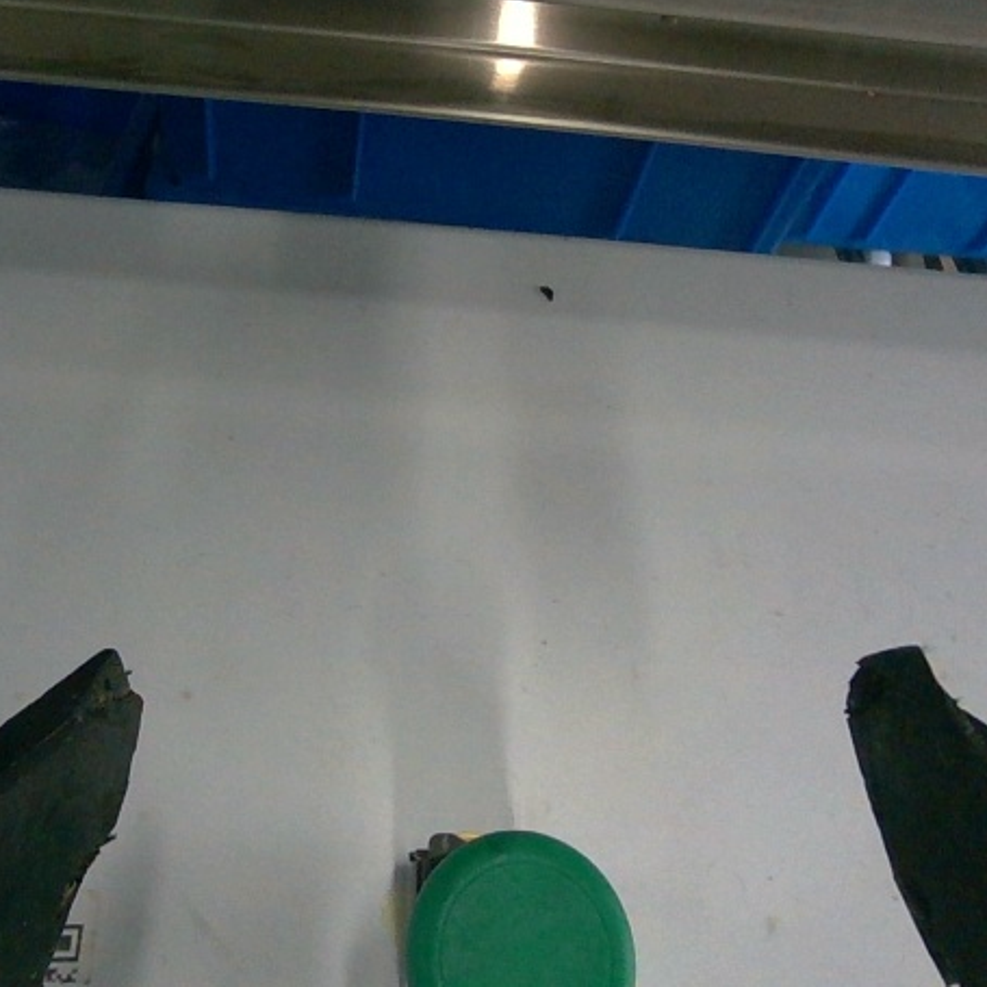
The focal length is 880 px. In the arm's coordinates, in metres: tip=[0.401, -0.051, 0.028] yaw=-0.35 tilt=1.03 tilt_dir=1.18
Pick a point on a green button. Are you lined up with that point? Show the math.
Green button: at (517, 909)
Where the gripper would land if lowered straight down: (424, 830)
Offset right in the picture ≈ 0.010 m
Offset up in the picture ≈ -0.021 m
Picture right, in the arm's axes = (cos(yaw), sin(yaw)) = (cos(-0.35), sin(-0.35)) = (0.939, -0.343)
Picture up, in the arm's axes = (-sin(yaw), cos(yaw)) = (0.343, 0.939)
Move = offset right * picture right + offset up * picture up = 0.010 * (0.939, -0.343) + (-0.021) * (0.343, 0.939) = (0.002, -0.023) m
Target = tip + move = (0.401, -0.051) + (0.002, -0.023) = (0.403, -0.074) m
Length of the move = sqrt(0.002^2 + (-0.023)^2) = 0.023 m
Lined up (within 0.02 m)? 0.023 >= 0.02, so no
